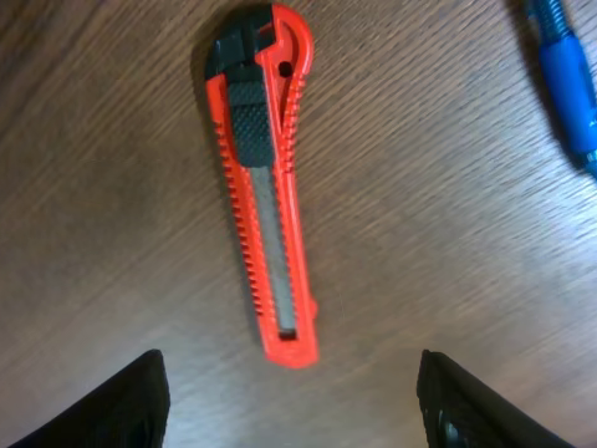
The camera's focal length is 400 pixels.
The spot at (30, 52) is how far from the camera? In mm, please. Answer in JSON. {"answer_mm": 144}
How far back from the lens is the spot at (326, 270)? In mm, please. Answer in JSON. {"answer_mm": 173}
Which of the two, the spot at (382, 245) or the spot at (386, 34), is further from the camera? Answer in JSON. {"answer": "spot at (382, 245)"}
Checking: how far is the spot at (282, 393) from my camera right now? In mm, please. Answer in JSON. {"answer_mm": 202}
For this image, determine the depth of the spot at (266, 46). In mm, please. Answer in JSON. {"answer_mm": 130}
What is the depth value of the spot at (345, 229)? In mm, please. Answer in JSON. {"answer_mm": 165}
